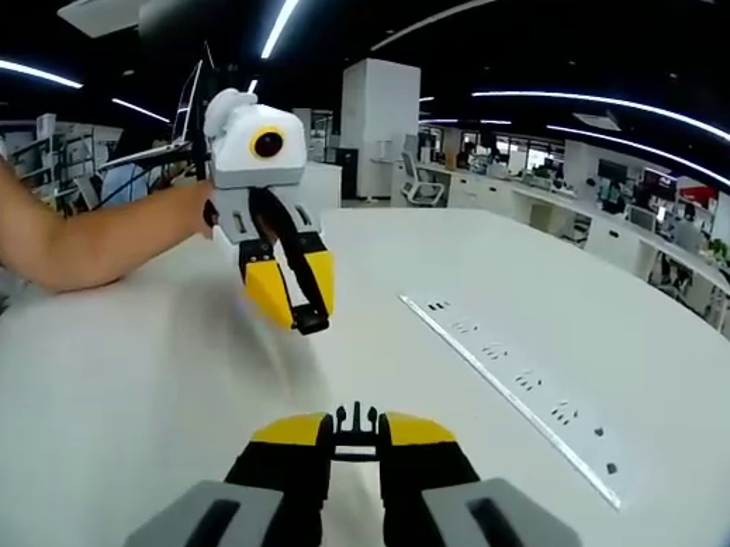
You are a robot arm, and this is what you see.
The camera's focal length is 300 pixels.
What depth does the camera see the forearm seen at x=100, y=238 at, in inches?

10.1 inches.

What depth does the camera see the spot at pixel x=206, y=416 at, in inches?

5.9 inches.

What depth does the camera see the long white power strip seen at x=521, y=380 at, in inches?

7.9 inches.

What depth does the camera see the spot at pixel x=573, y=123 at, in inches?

158.6 inches.

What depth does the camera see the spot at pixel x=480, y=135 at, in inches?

187.5 inches.

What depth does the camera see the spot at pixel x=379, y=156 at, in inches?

176.3 inches.

